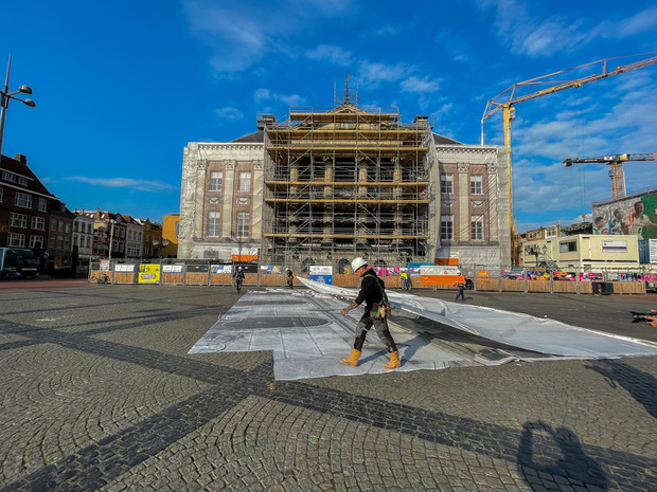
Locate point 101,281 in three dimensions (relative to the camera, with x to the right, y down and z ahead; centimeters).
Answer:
(-1724, 272, 2438)

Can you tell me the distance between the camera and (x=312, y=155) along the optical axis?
1266 inches

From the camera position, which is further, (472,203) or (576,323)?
(472,203)

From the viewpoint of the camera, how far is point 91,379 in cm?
423

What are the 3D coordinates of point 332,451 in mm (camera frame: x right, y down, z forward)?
(32, 1715, 2668)

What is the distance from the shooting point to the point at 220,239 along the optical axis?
34.3m

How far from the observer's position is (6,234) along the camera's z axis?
41.2 m

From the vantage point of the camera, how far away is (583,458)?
8.53 feet

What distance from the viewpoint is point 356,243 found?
3073 centimetres

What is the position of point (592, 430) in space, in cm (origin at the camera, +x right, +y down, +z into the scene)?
(255, 178, 306)

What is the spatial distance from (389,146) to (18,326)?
30978 millimetres

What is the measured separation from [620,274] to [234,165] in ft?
124

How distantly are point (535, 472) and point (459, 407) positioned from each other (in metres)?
1.13

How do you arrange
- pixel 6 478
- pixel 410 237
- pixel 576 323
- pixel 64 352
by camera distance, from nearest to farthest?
1. pixel 6 478
2. pixel 64 352
3. pixel 576 323
4. pixel 410 237

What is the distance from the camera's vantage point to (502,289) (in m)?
25.4

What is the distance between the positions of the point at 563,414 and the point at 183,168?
3942 cm

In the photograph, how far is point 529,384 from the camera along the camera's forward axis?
4.28 m

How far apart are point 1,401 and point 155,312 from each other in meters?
6.89

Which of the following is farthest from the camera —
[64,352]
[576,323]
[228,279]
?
[228,279]

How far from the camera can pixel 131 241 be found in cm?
7557

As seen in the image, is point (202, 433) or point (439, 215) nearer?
point (202, 433)

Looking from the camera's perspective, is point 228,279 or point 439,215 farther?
point 439,215

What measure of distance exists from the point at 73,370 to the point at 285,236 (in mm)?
25626
